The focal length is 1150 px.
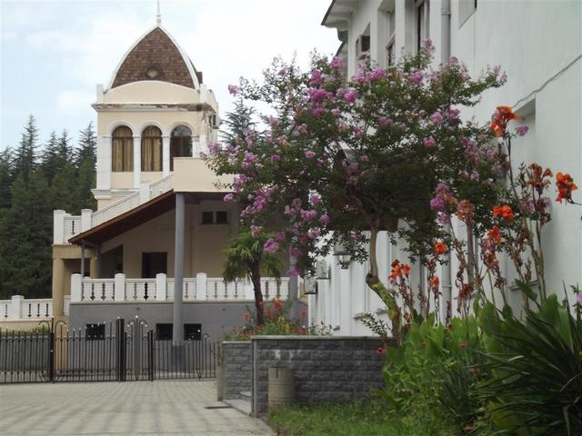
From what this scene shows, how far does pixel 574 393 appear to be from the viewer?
8.55 metres

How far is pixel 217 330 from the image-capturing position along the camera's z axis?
1850 inches

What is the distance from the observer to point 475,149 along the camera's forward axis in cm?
1369

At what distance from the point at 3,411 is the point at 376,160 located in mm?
9160

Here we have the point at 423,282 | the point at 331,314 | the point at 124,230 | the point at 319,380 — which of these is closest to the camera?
the point at 319,380

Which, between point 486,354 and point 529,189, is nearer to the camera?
point 486,354

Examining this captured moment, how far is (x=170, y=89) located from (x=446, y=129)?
156 feet

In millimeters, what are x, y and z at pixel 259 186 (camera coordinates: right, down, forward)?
(-404, -404, 14844)

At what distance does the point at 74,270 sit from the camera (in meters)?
55.9

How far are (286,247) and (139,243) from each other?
135ft

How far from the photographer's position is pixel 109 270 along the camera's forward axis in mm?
56406

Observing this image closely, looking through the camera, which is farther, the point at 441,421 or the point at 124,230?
the point at 124,230

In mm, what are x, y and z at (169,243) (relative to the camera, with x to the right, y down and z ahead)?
(-5903, 1260, 56062)

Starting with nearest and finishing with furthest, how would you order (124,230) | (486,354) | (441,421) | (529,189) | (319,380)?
(486,354), (441,421), (529,189), (319,380), (124,230)

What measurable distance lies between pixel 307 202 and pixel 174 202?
35.2 metres

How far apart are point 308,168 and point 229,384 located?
887cm

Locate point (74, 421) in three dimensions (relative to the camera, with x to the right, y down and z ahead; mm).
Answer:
(-3174, 2975, 16875)

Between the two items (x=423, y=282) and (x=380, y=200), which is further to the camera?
(x=423, y=282)

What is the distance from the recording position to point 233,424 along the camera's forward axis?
1563 cm

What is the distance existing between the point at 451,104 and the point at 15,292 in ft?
213

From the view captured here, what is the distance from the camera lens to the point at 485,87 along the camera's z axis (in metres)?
13.6

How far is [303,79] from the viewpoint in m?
15.0

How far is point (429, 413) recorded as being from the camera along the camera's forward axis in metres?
11.1
